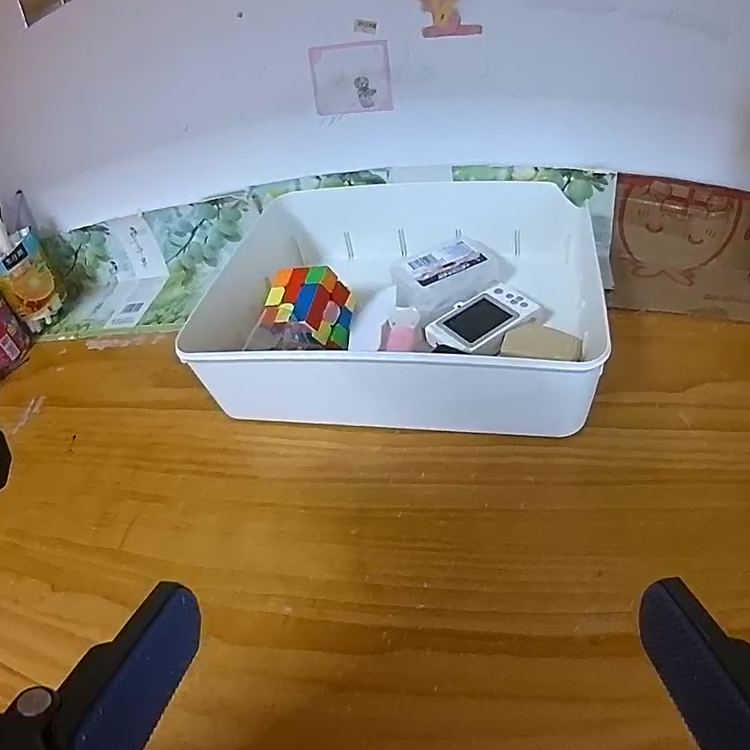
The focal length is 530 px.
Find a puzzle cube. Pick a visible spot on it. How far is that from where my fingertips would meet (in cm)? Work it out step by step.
Where the fingertips would meet: at (427, 577), depth ≈ 12.9 cm
Puzzle cube: at (307, 307), depth ≈ 40.4 cm
Ahead = object depth - fingertip depth = 40.4 - 12.9 = 27.5 cm
Right of the fingertips ≈ -9.2 cm
Down from the fingertips ≈ -13.5 cm
Straight-line distance = √(ahead² + right² + down²) = √(27.5² + (-9.2)² + (-13.5)²) = 32.0 cm
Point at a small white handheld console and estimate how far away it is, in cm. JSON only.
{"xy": [478, 323], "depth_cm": 42.6}
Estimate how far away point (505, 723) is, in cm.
26.5
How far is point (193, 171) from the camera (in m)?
0.48
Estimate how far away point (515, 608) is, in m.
0.31
